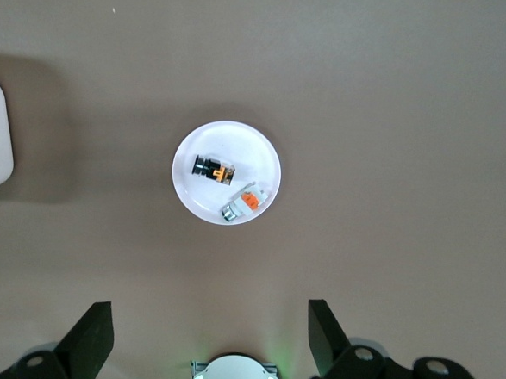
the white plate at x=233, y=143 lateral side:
right
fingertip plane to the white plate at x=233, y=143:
41.0 cm
